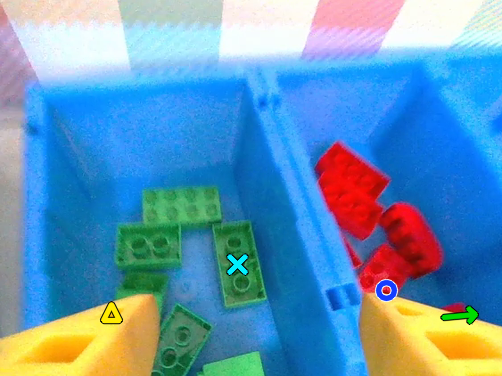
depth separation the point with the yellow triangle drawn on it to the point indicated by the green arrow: 18.9 centimeters
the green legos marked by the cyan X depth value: 28.0 centimeters
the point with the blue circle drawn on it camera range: 28.0 centimeters
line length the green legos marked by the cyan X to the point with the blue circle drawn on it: 12.2 centimeters
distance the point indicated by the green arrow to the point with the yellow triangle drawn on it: 28.9 centimeters
